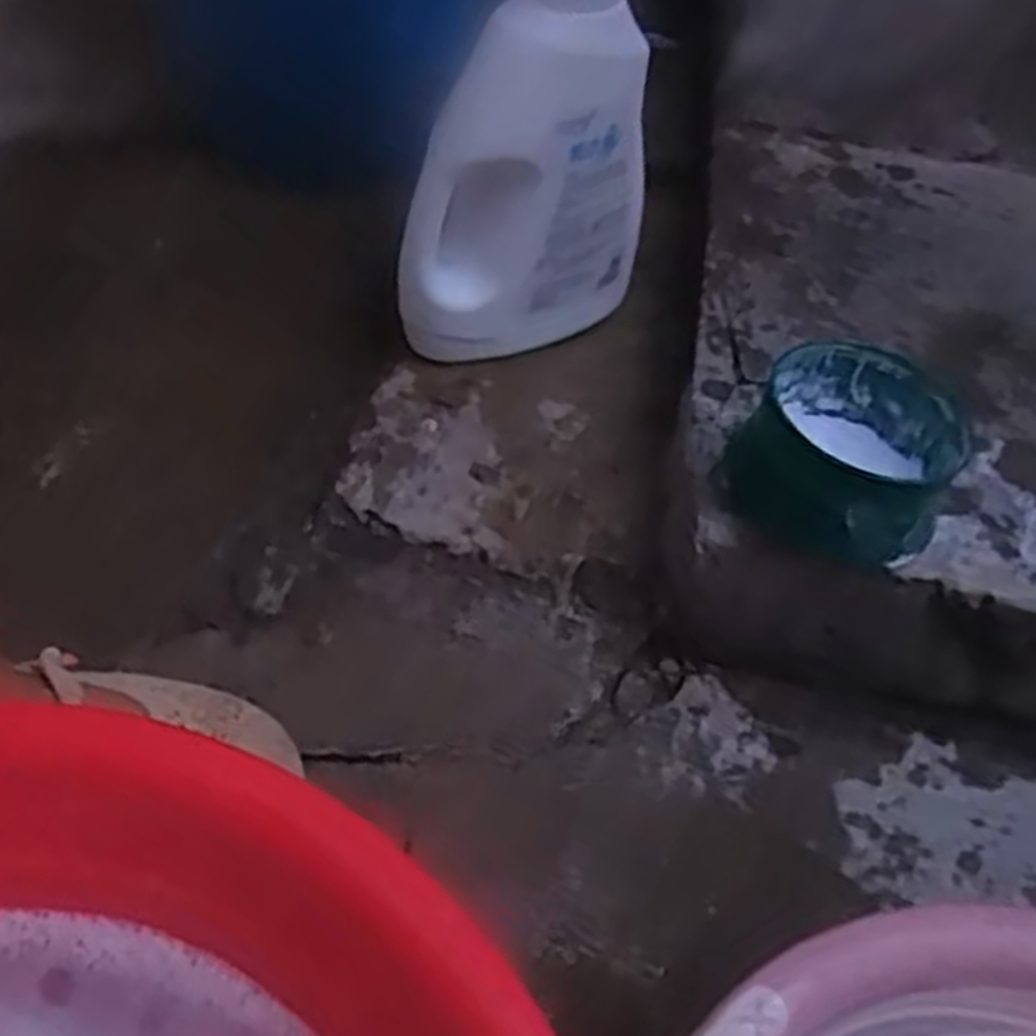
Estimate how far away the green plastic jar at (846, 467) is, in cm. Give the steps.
Edge pixels: (729, 439), (930, 537)
True span ≈ 11.7 cm
Span in the image = √((930 - 729)² + (537 - 439)²) = 224 px
Focal length ≈ 1080 px
Distance = focal length × true span / span in the image = 1080 × 11.7 / 224 = 56.4 cm
